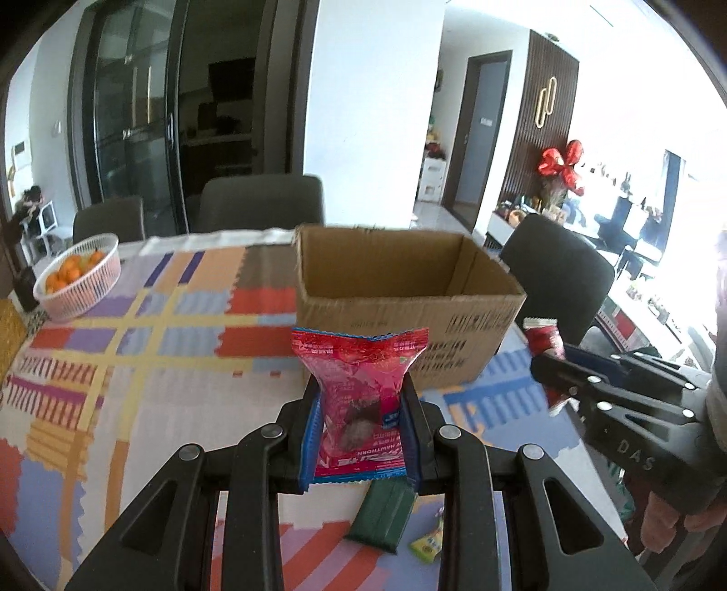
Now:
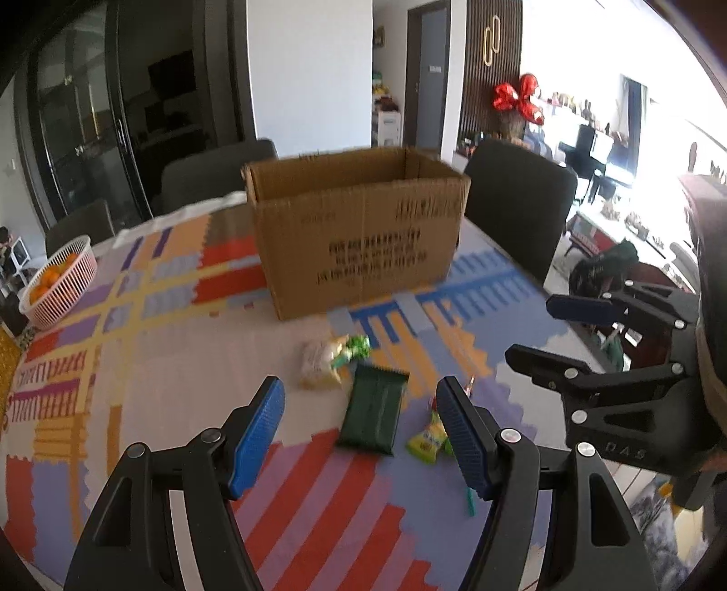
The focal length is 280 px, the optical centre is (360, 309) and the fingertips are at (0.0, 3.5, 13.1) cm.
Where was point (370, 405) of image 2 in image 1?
[385, 505]
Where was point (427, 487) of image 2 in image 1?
[420, 582]
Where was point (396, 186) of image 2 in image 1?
[455, 300]
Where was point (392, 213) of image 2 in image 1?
[444, 325]
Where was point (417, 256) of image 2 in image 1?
[456, 362]
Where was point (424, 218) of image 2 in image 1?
[473, 331]
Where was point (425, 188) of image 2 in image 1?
[482, 304]
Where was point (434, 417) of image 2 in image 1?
[441, 525]
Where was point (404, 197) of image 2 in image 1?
[460, 312]
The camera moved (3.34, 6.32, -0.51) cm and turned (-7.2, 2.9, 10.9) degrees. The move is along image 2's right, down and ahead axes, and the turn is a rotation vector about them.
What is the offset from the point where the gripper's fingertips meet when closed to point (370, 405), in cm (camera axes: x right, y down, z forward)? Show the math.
Same point in image 1: (385, 505)
Lens distortion: too large to triangulate
Estimated depth ≈ 24.0 cm
Right of the camera ≈ 1.0 cm
Down from the camera ≈ 8.6 cm
From the fingertips = (right, down, depth) − fingertips = (1.0, 8.6, 24.0) − (0.0, 3.5, 13.1) = (1.0, 5.1, 10.9) cm
Between the fingers? no
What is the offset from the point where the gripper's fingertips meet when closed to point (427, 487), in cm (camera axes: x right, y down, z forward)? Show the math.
Same point in image 1: (420, 582)
Lens distortion: too large to triangulate
Estimated depth ≈ 19.4 cm
Right of the camera ≈ 5.7 cm
Down from the camera ≈ 14.9 cm
From the fingertips = (right, down, depth) − fingertips = (5.7, 14.9, 19.4) − (0.0, 3.5, 13.1) = (5.7, 11.4, 6.3) cm
Between the fingers? no
